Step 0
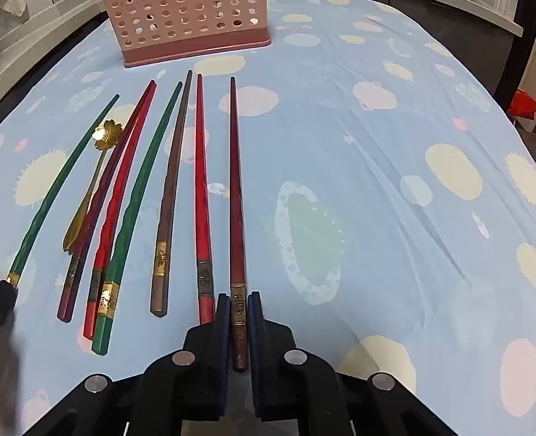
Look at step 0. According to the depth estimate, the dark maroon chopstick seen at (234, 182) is 173 mm from the camera.
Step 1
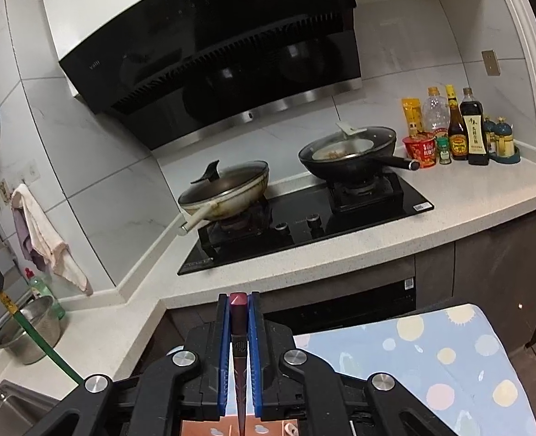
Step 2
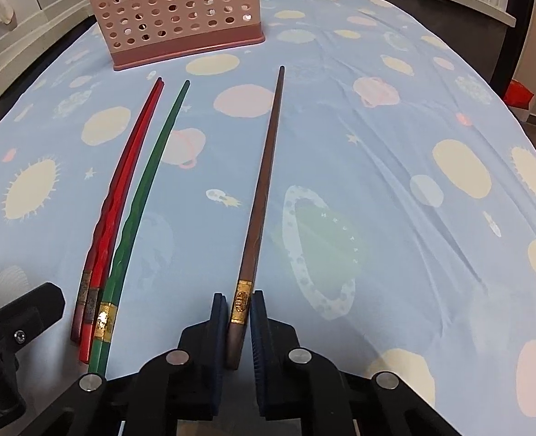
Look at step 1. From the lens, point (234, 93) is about 950 mm away.
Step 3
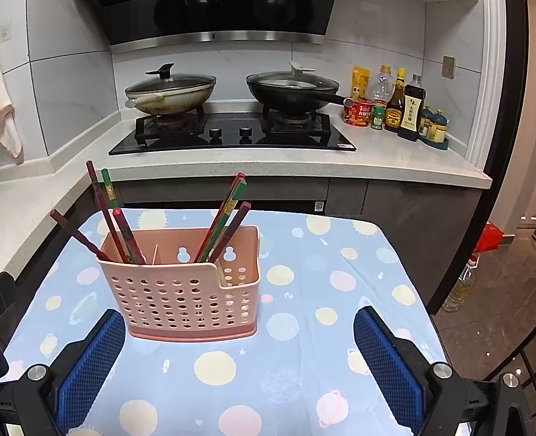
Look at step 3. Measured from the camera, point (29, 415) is 37 mm away.
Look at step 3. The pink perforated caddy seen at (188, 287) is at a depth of 296 mm.
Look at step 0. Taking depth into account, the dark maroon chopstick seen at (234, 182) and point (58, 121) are 230 mm apart.
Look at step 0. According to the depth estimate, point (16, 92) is 327 mm from the camera.
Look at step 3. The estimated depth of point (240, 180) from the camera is 289 mm.
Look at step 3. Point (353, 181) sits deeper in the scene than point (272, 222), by 202 mm.
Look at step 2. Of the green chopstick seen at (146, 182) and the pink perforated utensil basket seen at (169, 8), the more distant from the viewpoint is the pink perforated utensil basket.
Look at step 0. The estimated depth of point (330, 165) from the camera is 179 mm.
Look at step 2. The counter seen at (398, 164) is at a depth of 168 mm.
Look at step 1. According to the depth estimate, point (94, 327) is 675 mm from the camera.
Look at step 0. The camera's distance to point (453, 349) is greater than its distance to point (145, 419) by 66 mm.
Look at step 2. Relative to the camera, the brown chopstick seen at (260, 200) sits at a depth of 156 mm.
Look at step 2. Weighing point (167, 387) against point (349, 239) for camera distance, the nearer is point (167, 387).
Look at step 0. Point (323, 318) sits 126 mm from the camera.
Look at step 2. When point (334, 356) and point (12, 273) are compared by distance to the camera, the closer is point (334, 356).
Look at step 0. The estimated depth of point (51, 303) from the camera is 128 mm.
